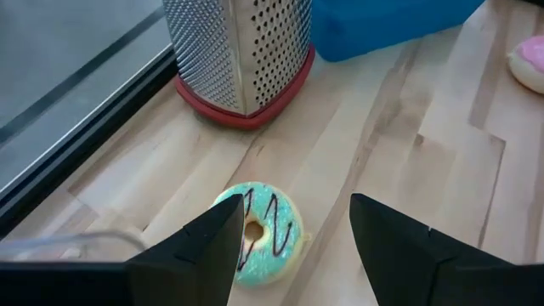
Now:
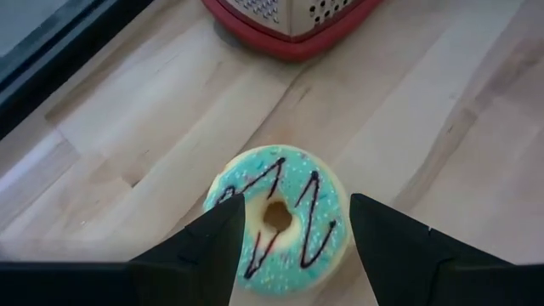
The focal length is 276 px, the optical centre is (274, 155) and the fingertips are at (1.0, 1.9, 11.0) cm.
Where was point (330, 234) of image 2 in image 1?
[289, 231]
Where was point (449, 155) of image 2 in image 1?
[359, 175]
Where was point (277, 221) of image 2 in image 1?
[253, 234]
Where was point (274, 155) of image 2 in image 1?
[245, 187]
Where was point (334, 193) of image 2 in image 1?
[288, 205]
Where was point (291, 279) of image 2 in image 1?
[269, 265]
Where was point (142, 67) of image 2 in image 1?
[142, 147]
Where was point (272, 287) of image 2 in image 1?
[256, 274]
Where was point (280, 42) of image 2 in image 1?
[239, 119]
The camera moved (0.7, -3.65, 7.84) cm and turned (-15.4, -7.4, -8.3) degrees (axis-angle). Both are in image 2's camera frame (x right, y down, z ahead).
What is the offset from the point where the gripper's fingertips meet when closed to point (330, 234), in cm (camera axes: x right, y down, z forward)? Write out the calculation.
In image 1: (289, 231)
Lens distortion: small
With the camera's turn undone = (289, 231) rotated by (15.4, 7.4, 8.3) degrees = (318, 159)
Shift in y = 159 - 234 = -75 px
Pixels from centre = 159 - 155 = 4 px
Depth = (focal length * move down - pixels from centre * move ahead) / shift = (276 * (-3.65) - 4 * 7.84) / (-75) = (-1007.4 - 31.36) / (-75) = -1038.76 / (-75) = 13.9 cm
Right of the camera = (x - centre x) * depth / focal length = (330 - 274) * 13.9 / 276 = 2.8 cm
Down from the camera = (y - centre y) * depth / focal length = (234 - 155) * 13.9 / 276 = 4.0 cm
Offset = (right, down, depth) - fingertips = (2.8, 4.0, 13.9) - (1.0, 1.9, 11.0) = (1.8, 2.1, 2.9) cm
Is that point where the fingertips would close? no
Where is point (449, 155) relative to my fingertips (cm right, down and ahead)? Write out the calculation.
In image 1: (359, 175)
Lens distortion: small
With the camera's turn undone = (359, 175) rotated by (15.4, 7.4, 8.3) degrees = (403, 115)
Shift in x = 403 - 449 = -46 px
Pixels from centre = 403 - 274 = 129 px
Depth = (focal length * move right - pixels from centre * move ahead) / shift = (276 * 0.7 - 129 * 7.84) / (-46) = (193.2 - 1011.36) / (-46) = -818.16 / (-46) = 17.8 cm
Right of the camera = (x - centre x) * depth / focal length = (449 - 274) * 17.8 / 276 = 11.3 cm
Down from the camera = (y - centre y) * depth / focal length = (155 - 155) * 17.8 / 276 = 0.0 cm
Offset = (right, down, depth) - fingertips = (11.3, 0.0, 17.8) - (1.0, 1.9, 11.0) = (10.3, -1.9, 6.8) cm
Is that point where the fingertips would close? no
